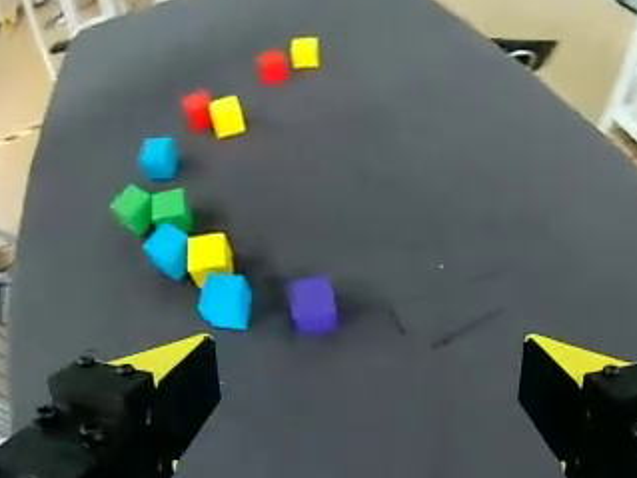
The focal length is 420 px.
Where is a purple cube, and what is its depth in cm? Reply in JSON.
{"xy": [312, 297], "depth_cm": 28.1}
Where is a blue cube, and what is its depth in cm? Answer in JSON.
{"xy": [226, 293], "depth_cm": 27.7}
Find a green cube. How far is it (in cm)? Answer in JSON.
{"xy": [128, 207], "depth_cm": 32.6}
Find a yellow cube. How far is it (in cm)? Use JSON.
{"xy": [208, 249], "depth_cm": 30.2}
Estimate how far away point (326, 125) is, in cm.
45.6
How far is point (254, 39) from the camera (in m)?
0.59
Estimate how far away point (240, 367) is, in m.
0.27
